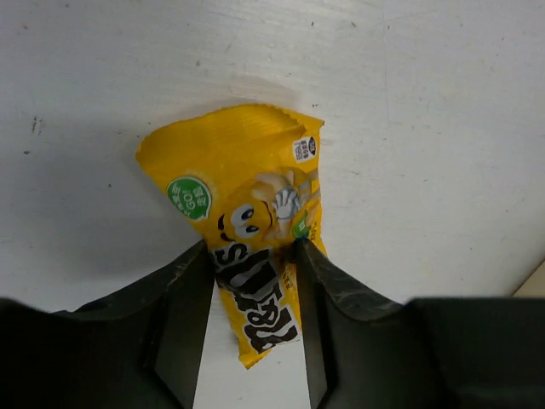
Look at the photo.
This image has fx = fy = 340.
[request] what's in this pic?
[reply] A yellow M&M's packet sits between two dark gripper fingers over a pale, scuffed surface.
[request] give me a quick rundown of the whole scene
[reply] Two black gripper fingers come in from the bottom of the frame, on either side of a yellow M&M's bag with a cartoon character on it. The surface behind is whitish with small dark marks and scuffs. A bit of something tan shows at the right edge.
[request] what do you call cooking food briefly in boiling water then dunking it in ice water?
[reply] Blanching
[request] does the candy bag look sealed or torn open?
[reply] It looks sealed, with no tear visible.
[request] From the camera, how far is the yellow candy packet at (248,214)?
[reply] Approximately 0.121 metres.
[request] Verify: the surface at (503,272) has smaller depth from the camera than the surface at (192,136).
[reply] no
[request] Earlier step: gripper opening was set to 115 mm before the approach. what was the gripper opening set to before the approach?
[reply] It was set to 115 mm.
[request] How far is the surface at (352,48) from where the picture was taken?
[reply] The camera is 0.123 metres from the surface at (352,48).
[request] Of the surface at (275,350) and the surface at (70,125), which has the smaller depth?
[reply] That's the surface at (70,125).
